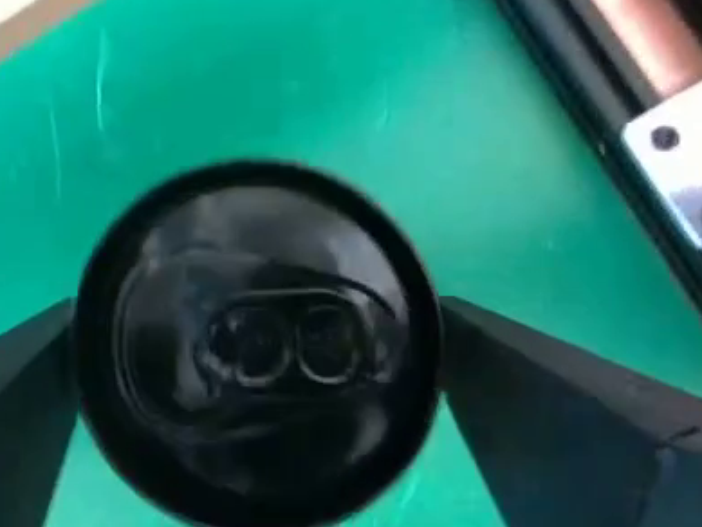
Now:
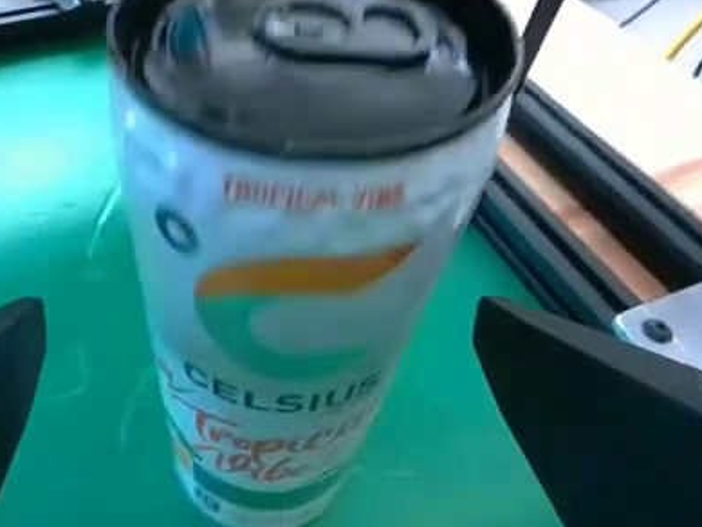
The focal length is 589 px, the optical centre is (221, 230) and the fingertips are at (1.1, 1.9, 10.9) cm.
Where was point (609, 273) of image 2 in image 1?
[625, 56]
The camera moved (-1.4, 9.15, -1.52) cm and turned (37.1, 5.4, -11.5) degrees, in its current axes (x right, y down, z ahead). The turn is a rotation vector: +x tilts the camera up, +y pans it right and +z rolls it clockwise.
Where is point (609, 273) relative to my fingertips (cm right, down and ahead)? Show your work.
Same point in image 1: (625, 56)
Lens distortion: small
Without the rotation = (625, 56) rotated by (-37.1, -5.4, 11.5) degrees = (558, 531)
Disparity in y = 531 − 273 = 258 px
Pixels from centre = 531 − 230 = 301 px
Depth = (focal length × move down − pixels from centre × move ahead) ÷ disparity = (589 × 9.15 − 301 × (-1.52)) ÷ 258 = (5389.35 − (-457.52)) ÷ 258 = 5846.87 ÷ 258 = 22.7 cm
Right of the camera ≈ 15.1 cm
Down from the camera ≈ 1.7 cm
Offset = (right, down, depth) − fingertips = (15.1, 1.7, 22.7) − (1.1, 1.9, 10.9) = (14.0, -0.2, 11.8) cm
Between the fingers? no
